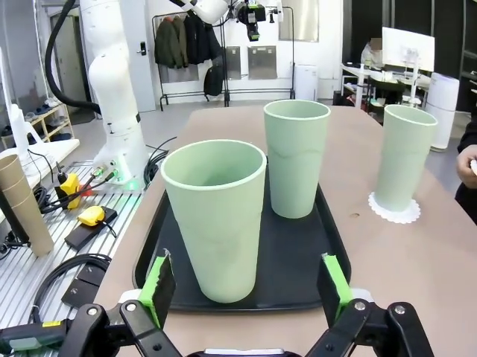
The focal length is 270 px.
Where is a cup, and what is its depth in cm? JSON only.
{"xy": [214, 178], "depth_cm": 26.7}
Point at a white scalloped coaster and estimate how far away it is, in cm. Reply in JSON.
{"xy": [405, 217], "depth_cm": 37.5}
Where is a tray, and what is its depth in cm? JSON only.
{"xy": [294, 245], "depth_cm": 34.6}
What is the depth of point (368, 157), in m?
0.55
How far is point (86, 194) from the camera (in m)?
0.71
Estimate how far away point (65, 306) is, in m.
0.41
